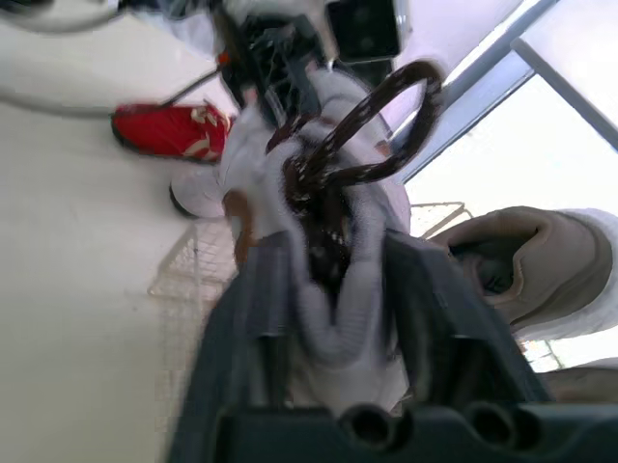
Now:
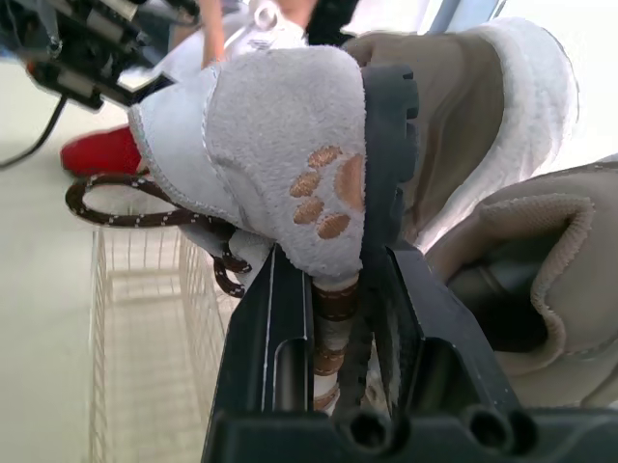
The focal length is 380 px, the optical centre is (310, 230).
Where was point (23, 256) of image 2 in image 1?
[63, 218]
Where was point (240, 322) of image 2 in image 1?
on the gripper
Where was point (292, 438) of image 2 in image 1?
on the gripper
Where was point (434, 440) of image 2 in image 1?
on the gripper
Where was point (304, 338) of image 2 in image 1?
on the gripper
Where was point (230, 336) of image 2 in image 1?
on the gripper
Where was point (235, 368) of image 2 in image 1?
on the gripper
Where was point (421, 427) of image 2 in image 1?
on the gripper
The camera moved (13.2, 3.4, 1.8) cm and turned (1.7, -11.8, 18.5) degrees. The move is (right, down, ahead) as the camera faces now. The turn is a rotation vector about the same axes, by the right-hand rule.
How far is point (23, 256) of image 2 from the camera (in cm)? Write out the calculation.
In image 1: (63, 218)
Lens distortion: small
Without the rotation = (63, 218) rotated by (-1.7, 11.8, -18.5) degrees = (170, 289)
Parallax in x = 170 - 23 = 147 px
Pixels from centre = 170 - 310 = -140 px
Depth = (focal length * move right - pixels from centre * move ahead) / parallax = (380 * 13.2 - (-140) * 1.8) / 147 = (5016 - (-252)) / 147 = 5268 / 147 = 35.8 cm
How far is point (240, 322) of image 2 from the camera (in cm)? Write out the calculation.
In image 1: it moves with the camera, so can't triangulate
Depth by eye ~ 6.3 cm
